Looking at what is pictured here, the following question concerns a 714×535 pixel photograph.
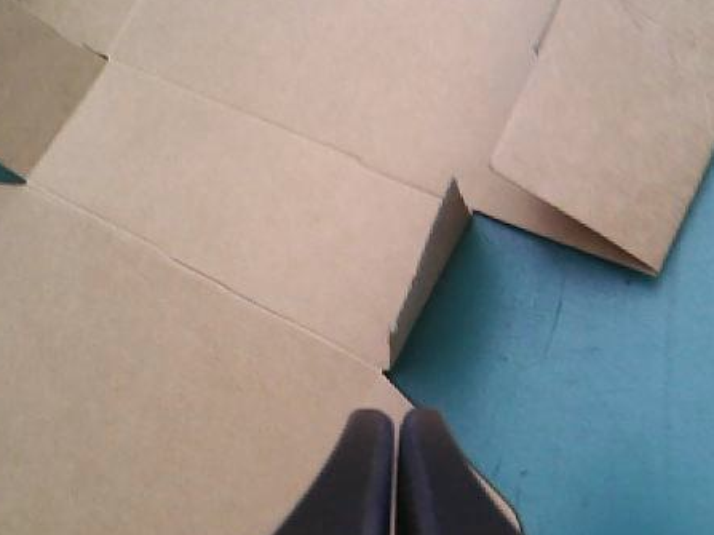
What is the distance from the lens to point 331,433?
415 millimetres

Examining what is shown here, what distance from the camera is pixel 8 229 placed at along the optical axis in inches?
20.66

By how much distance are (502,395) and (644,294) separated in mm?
86

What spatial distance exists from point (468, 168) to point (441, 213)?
0.066 meters

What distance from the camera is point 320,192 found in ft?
1.510

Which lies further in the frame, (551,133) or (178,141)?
(178,141)

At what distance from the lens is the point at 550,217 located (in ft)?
1.352

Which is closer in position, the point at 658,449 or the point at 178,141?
the point at 658,449

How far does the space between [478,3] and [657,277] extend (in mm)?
192

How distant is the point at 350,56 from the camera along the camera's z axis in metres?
0.479

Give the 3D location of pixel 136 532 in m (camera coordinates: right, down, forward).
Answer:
(-0.119, 0.143, 0.435)

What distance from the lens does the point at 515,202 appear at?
16.59 inches

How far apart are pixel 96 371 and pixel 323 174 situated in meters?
0.176

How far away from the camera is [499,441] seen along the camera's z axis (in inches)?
15.34

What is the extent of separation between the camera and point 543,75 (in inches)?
14.01

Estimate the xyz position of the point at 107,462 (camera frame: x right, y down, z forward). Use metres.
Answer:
(-0.140, 0.110, 0.454)

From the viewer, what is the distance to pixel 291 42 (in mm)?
497

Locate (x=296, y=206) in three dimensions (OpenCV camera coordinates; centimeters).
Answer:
(-3.5, -3.6, 46.2)

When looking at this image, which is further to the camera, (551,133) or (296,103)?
(296,103)

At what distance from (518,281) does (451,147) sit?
8.8cm

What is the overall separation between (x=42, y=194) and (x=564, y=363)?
1.145ft
